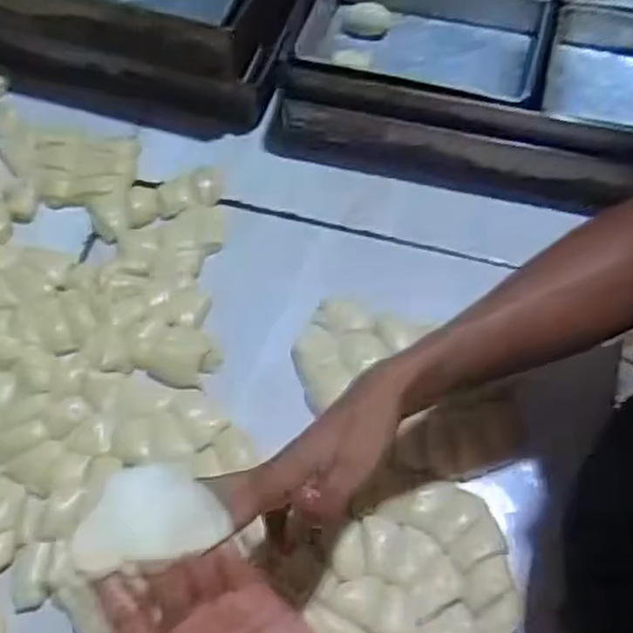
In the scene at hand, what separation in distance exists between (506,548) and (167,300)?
36.1 cm

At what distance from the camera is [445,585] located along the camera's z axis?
0.509 m

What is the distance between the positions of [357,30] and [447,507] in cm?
48.9

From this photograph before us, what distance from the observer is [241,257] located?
67.2 cm

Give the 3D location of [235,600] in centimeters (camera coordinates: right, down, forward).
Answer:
(-3.9, 13.8, 32.4)

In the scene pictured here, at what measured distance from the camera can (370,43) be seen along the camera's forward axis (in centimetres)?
74.5

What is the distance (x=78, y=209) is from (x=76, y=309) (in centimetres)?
11.6

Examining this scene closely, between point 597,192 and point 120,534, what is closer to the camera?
point 120,534

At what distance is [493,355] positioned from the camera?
1.423 ft

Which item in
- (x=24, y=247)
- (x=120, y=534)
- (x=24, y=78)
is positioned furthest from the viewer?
(x=24, y=78)

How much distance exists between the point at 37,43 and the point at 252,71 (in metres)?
0.225

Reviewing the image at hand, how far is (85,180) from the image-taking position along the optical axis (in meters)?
0.705

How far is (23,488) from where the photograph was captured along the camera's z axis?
0.549 metres

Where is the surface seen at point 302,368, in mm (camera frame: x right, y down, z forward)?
(-13, 47, 606)

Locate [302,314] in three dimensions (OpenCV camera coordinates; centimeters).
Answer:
(-1.4, 0.0, 65.7)

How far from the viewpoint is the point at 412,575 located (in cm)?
51.4

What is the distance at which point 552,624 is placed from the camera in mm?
486

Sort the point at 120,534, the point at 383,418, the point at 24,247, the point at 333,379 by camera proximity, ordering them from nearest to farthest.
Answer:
the point at 120,534, the point at 383,418, the point at 333,379, the point at 24,247

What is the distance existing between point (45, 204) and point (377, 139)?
0.331 meters

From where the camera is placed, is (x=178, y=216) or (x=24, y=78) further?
(x=24, y=78)

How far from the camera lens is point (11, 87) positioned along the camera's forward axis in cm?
78.2

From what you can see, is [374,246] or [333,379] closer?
[333,379]

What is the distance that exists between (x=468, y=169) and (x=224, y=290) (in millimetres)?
259
